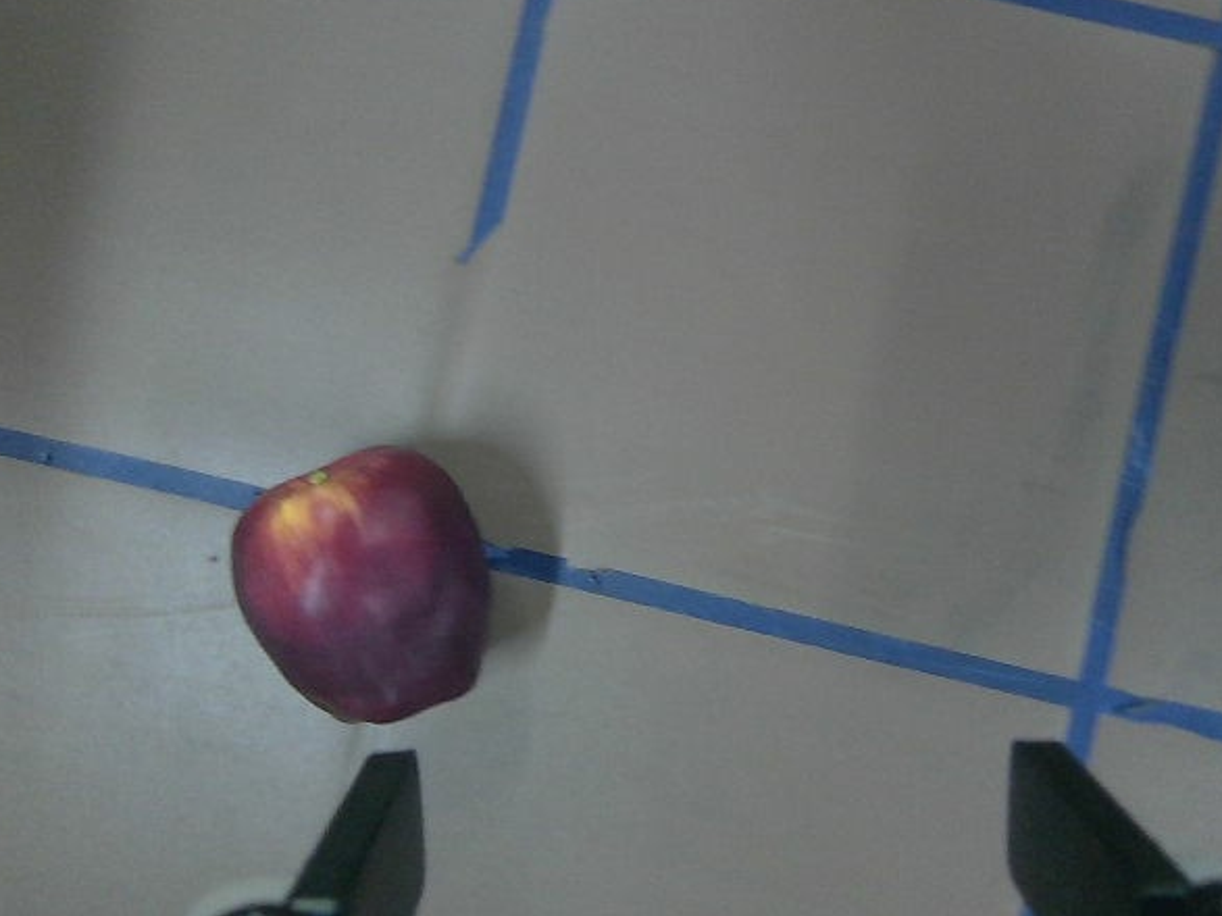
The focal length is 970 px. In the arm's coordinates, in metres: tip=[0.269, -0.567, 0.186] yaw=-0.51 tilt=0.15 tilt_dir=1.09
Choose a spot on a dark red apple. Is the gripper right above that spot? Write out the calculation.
Dark red apple: at (357, 558)
Where the gripper would land: (679, 609)
Offset right in the image ~ -0.096 m
Offset up in the image ~ 0.026 m
Image right, in the arm's axes = (cos(yaw), sin(yaw)) = (cos(-0.51), sin(-0.51)) = (0.873, -0.488)
Image up, in the arm's axes = (-sin(yaw), cos(yaw)) = (0.488, 0.873)
Move = offset right * image right + offset up * image up = -0.096 * (0.873, -0.488) + 0.026 * (0.488, 0.873) = (-0.071, 0.070) m
Goal = tip + move = (0.269, -0.567) + (-0.071, 0.070) = (0.198, -0.497) m
Length of the move = sqrt((-0.071)**2 + 0.070**2) = 0.100 m
Lined up (within 0.02 m)? 0.100 >= 0.02, so no
